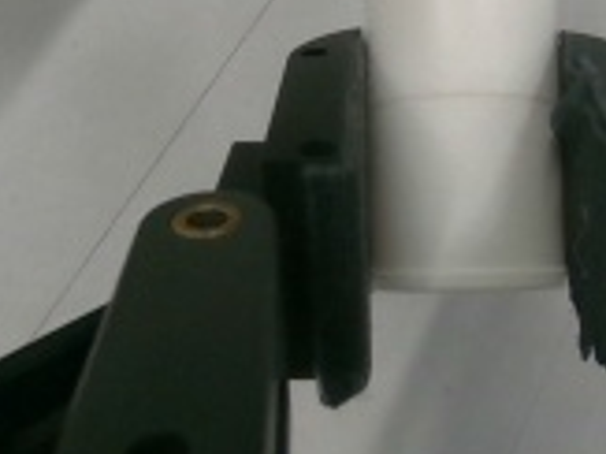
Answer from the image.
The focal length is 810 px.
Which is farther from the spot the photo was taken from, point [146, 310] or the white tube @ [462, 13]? the white tube @ [462, 13]
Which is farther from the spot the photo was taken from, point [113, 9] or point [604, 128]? point [113, 9]
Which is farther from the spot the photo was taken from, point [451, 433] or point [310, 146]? point [451, 433]
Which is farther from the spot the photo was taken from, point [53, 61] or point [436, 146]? point [53, 61]
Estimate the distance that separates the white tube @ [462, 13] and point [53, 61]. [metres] 0.121m
